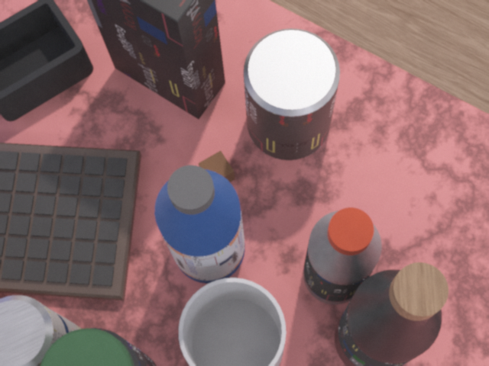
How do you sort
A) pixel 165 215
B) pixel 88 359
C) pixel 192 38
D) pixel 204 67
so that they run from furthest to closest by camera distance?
pixel 204 67, pixel 192 38, pixel 165 215, pixel 88 359

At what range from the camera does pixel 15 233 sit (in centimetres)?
68.9

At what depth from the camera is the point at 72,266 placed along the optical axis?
679mm

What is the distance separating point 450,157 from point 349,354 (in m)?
0.211

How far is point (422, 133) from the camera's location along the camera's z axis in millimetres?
724

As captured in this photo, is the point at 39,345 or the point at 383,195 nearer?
the point at 39,345

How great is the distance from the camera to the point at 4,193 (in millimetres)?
703

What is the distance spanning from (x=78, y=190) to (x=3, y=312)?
170 mm

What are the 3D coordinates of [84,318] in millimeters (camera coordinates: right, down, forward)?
(-133, 113, 683)

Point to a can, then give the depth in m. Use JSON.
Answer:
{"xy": [290, 92], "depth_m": 0.620}

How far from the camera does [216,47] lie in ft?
2.186

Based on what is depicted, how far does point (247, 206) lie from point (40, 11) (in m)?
0.252

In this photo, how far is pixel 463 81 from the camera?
1.476 metres

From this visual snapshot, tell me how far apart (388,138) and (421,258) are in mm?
111

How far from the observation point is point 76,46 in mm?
707

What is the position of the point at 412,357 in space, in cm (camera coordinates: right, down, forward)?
(10.8, 11.3, 53.0)

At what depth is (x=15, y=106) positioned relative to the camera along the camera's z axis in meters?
0.719
